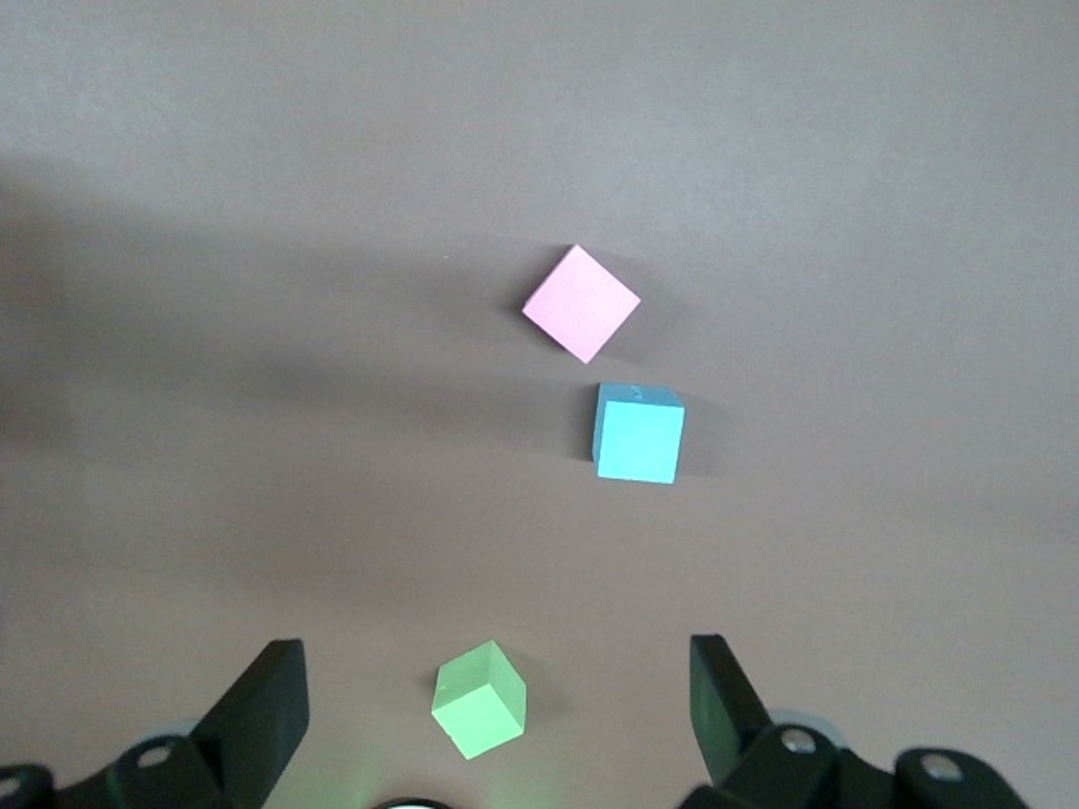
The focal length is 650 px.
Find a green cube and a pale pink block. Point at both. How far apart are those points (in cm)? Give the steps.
Green cube: pixel (477, 708), depth ≈ 55.7 cm
Pale pink block: pixel (582, 304), depth ≈ 45.4 cm
Difference across the image ≈ 34.1 cm
Depth difference = 55.7 - 45.4 = 10.3 cm
Distance = √(difference across the image² + depth difference²) = √(34.1² + 10.3²) = 35.6 cm
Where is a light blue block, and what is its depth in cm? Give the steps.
Pixel: (638, 420)
Opposite edges: (633, 478), (643, 386)
Size in the image = √((643 - 633)² + (478 - 386)²) = 93 px
Actual size ≈ 7.2 cm
Depth = focal length × actual size / size in the image = 650 × 7.2 / 93 = 50.3 cm
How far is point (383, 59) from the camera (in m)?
0.470
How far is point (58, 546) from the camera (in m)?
0.583
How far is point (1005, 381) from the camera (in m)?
0.528
